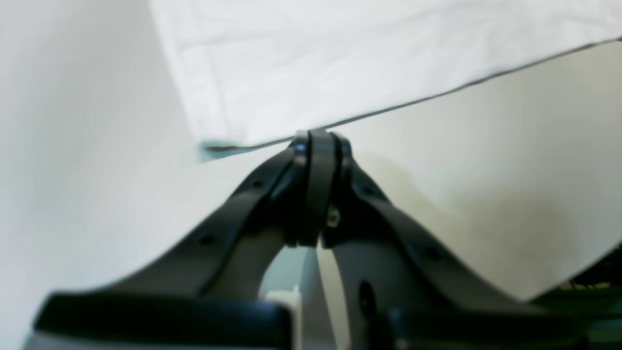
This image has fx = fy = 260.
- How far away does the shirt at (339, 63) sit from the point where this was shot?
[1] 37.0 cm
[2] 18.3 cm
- [2] 18.3 cm
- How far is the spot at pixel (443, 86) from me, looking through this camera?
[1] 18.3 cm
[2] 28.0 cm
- [1] 18.3 cm
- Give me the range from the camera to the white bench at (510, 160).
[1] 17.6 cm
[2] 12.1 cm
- [1] 17.6 cm
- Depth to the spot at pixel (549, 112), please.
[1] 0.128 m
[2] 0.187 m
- [2] 0.187 m
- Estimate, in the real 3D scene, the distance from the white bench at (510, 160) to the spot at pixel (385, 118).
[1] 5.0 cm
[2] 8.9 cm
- [2] 8.9 cm
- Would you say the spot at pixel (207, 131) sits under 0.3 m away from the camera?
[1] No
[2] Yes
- [2] Yes
